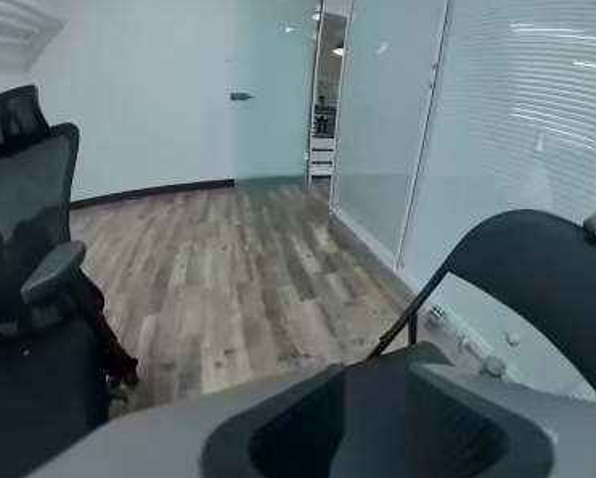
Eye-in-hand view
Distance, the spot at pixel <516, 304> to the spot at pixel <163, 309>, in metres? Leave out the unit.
1.338
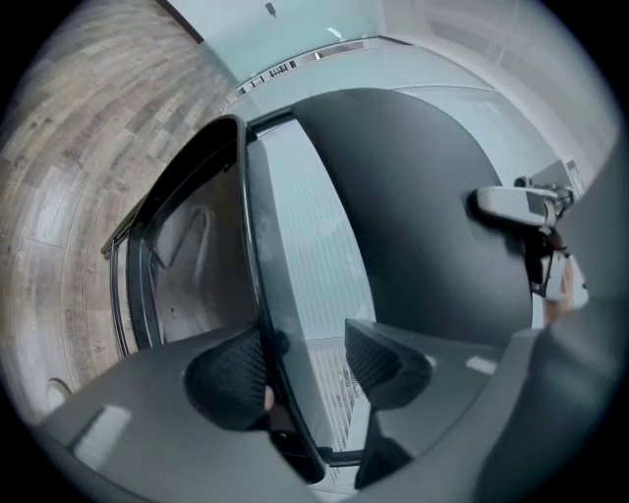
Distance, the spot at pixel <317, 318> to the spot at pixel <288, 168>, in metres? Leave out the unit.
0.597
